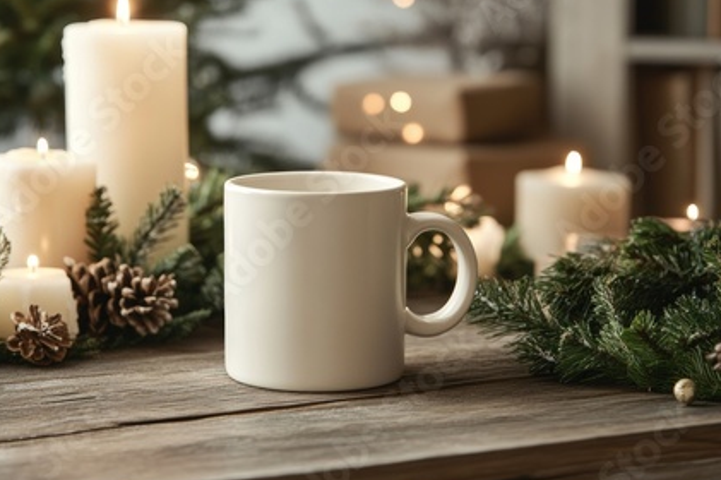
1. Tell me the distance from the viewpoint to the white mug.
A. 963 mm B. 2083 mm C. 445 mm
A
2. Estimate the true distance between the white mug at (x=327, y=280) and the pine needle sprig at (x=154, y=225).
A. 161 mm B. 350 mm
A
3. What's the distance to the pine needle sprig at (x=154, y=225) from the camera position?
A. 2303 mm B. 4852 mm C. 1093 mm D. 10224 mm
C
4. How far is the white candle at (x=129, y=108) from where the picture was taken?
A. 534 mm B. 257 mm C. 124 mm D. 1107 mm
D
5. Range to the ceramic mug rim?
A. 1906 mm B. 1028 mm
B
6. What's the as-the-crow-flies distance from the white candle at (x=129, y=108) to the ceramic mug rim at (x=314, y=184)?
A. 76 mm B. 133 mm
B
